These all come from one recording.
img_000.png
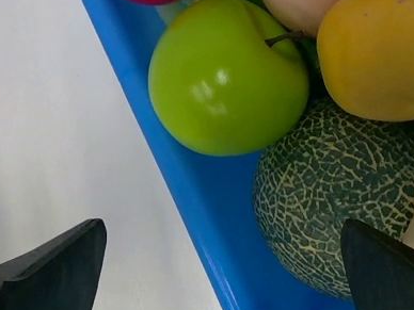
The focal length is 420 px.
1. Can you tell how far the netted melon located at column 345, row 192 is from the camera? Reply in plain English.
The distance from the camera to the netted melon located at column 345, row 192 is 194 mm.
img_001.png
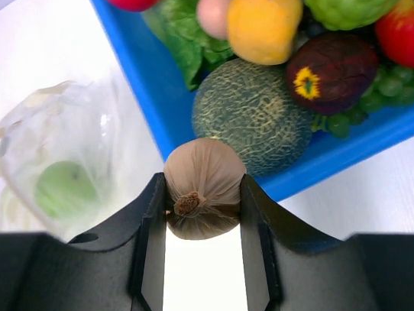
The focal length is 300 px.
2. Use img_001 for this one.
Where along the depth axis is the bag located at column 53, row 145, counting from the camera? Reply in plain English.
The bag located at column 53, row 145 sits 499 mm from the camera.
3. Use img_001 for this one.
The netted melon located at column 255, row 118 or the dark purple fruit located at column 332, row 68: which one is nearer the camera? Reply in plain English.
Comparing the netted melon located at column 255, row 118 with the dark purple fruit located at column 332, row 68, the nearer to the camera is the dark purple fruit.
